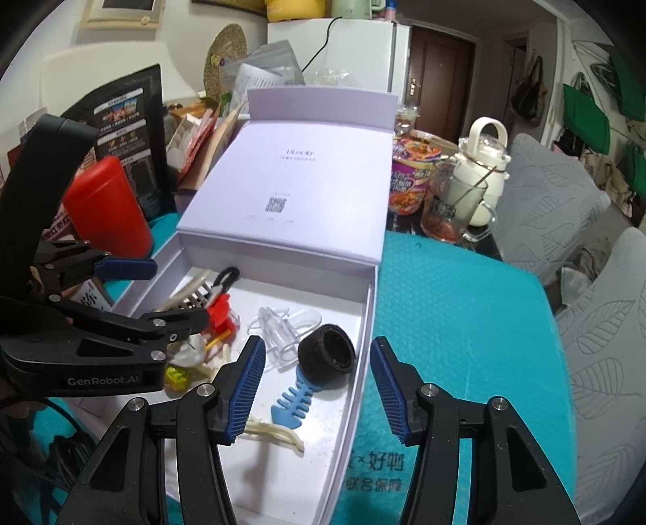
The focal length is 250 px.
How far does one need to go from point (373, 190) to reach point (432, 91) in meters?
3.649

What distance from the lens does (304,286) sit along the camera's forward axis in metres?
0.253

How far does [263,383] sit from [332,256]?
0.124 metres

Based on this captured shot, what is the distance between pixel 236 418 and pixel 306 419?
0.118m

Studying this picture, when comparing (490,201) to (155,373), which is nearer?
(155,373)

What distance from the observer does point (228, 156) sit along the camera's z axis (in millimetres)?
290

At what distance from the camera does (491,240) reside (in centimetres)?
36.0

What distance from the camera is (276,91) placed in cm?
28.6

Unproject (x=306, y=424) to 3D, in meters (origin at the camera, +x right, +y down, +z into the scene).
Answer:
(-0.008, 0.114, 0.167)

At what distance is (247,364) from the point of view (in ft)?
0.313

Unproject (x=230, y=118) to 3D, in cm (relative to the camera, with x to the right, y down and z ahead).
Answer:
(-13.5, -24.4, 31.4)

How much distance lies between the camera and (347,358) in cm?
18.2

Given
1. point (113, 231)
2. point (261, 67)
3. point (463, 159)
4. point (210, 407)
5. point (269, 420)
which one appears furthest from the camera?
point (261, 67)

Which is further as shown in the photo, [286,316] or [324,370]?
[286,316]

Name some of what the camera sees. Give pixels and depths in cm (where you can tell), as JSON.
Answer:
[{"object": "black ring", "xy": [327, 358]}, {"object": "blue fishbone clip", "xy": [293, 402], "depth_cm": 17.2}]

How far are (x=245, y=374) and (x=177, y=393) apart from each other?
14.1cm

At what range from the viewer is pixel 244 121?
32.8cm

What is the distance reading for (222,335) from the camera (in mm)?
206
